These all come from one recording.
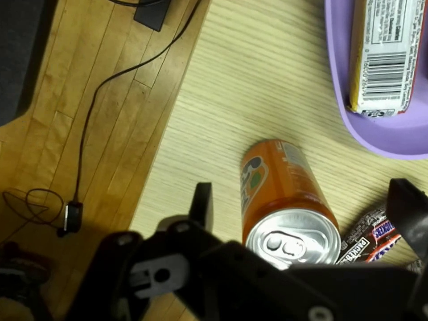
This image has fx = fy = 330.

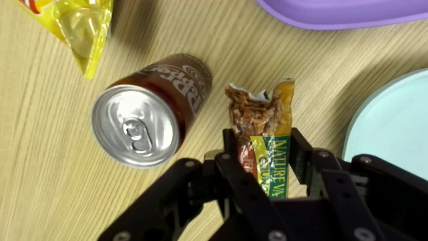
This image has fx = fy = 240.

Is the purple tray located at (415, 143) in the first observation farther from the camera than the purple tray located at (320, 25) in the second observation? Yes
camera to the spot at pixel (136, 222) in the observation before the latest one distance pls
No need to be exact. 31 centimeters
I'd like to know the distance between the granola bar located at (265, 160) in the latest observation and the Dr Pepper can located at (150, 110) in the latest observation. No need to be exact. 8 centimeters
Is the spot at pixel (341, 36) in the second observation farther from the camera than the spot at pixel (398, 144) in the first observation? No
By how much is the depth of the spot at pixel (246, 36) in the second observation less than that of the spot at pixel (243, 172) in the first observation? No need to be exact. 4 centimeters
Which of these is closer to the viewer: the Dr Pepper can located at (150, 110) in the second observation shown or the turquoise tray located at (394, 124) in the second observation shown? The Dr Pepper can
